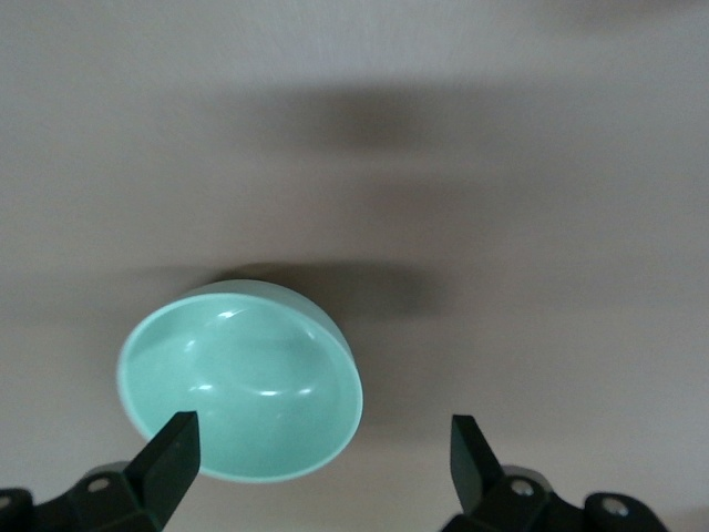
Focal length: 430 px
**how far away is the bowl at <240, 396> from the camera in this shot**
Roughly 28.5 cm.

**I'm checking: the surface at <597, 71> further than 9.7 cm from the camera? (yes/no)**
Yes.

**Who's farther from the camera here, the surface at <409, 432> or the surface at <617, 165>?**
The more distant is the surface at <409, 432>.

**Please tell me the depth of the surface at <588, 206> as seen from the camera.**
Looks like 24.6 cm.

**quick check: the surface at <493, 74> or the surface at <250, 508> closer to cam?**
The surface at <493, 74> is the nearer one.

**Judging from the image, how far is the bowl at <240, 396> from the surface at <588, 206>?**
Close to 24.6 cm.

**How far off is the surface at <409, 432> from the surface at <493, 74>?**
I get 24.9 cm.

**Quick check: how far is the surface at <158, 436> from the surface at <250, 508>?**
approx 28.3 cm

